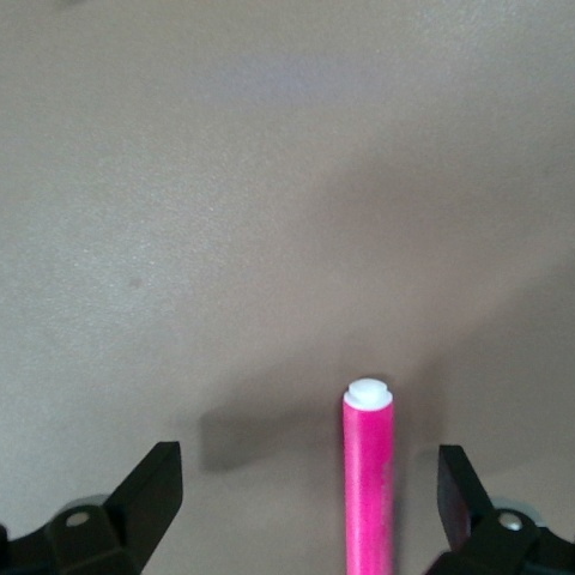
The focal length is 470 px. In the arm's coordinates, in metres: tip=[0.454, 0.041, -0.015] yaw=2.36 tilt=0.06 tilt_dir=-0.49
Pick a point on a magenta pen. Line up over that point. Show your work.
Magenta pen: at (367, 479)
Spot straight below the gripper: (314, 458)
Offset right in the picture ≈ 0.018 m
Offset up in the picture ≈ 0.000 m
Picture right, in the arm's axes = (cos(yaw), sin(yaw)) = (cos(2.36), sin(2.36)) = (-0.710, 0.704)
Picture up, in the arm's axes = (-sin(yaw), cos(yaw)) = (-0.704, -0.710)
Move = offset right × picture right + offset up × picture up = 0.018 × (-0.710, 0.704) + 0.000 × (-0.704, -0.710) = (-0.013, 0.013) m
Goal = tip + move = (0.454, 0.041) + (-0.013, 0.013) = (0.441, 0.054) m
Length of the move = √((-0.013)² + 0.013²) = 0.018 m
Lined up already (within 0.02 m)? 0.018 < 0.02, so yes
